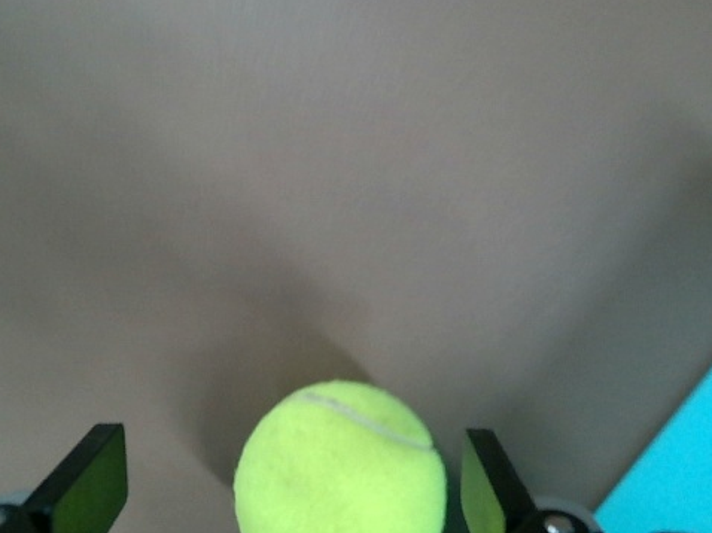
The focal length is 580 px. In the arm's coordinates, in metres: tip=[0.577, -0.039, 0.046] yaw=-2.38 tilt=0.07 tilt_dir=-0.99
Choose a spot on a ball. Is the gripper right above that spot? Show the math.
Ball: pixel (341, 483)
Spot straight below the gripper: (299, 441)
Offset right in the image ≈ 0.011 m
Offset up in the image ≈ -0.007 m
Image right, in the arm's axes = (cos(yaw), sin(yaw)) = (cos(-2.38), sin(-2.38)) = (-0.724, -0.690)
Image up, in the arm's axes = (-sin(yaw), cos(yaw)) = (0.690, -0.724)
Move = offset right × image right + offset up × image up = 0.011 × (-0.724, -0.690) + (-0.007) × (0.690, -0.724) = (-0.013, -0.003) m
Goal = tip + move = (0.577, -0.039) + (-0.013, -0.003) = (0.564, -0.042) m
Length of the move = √((-0.013)² + (-0.003)²) = 0.013 m
Lined up (within 0.02 m)? 0.013 < 0.02, so yes
